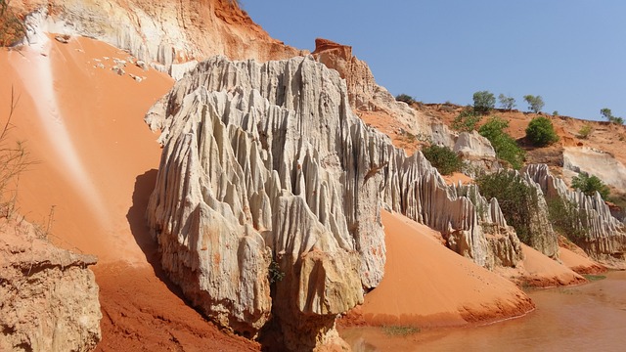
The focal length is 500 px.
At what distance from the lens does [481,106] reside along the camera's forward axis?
73.6m

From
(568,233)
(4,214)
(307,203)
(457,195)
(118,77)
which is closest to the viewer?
(4,214)

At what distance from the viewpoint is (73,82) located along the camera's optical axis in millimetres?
14445

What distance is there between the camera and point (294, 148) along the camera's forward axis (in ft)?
37.9

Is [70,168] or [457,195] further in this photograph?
[457,195]

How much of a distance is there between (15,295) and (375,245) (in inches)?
373

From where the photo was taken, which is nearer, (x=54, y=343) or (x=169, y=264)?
(x=54, y=343)

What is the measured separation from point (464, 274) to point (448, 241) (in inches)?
160

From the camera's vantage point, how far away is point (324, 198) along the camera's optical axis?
10398 millimetres

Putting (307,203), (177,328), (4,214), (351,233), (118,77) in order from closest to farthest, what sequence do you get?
(4,214), (177,328), (307,203), (351,233), (118,77)

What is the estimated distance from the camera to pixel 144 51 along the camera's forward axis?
21078 mm

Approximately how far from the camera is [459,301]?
13492 mm

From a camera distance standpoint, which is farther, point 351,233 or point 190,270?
point 351,233

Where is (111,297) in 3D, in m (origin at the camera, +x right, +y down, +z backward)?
(-3.20, 1.93, -7.90)

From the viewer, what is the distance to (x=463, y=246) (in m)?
18.2

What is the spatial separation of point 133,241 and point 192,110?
3.38 meters

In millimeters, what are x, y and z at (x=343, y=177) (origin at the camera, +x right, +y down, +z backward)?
(791, 38, -12797)

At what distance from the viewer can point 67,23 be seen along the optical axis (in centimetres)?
1816

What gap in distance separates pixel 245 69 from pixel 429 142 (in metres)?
28.4

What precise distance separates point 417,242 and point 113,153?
900cm

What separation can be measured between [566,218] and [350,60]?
20618mm

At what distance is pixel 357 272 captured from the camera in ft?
30.4

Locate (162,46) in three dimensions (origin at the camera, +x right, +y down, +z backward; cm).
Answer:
(-688, -593, -2283)
